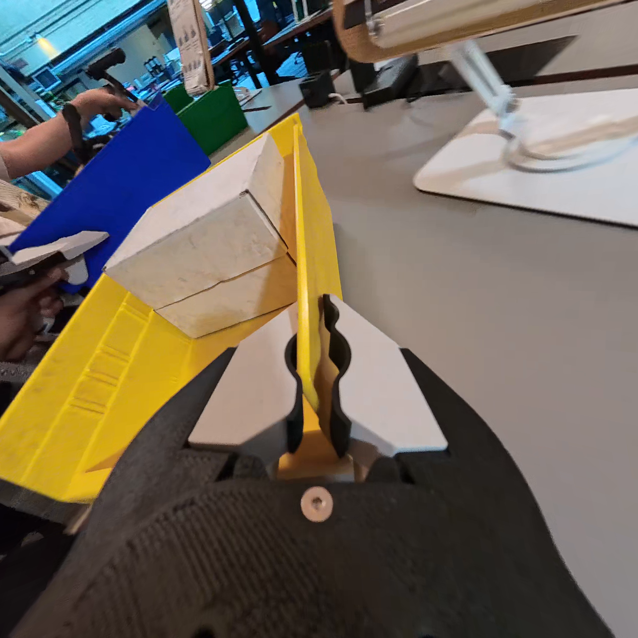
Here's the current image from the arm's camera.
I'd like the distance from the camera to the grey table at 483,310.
191 mm
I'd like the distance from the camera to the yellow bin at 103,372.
217 mm
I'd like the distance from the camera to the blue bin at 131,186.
370 mm
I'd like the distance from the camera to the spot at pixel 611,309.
159 mm
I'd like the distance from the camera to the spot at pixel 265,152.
222 mm
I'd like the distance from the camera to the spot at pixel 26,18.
4118 mm
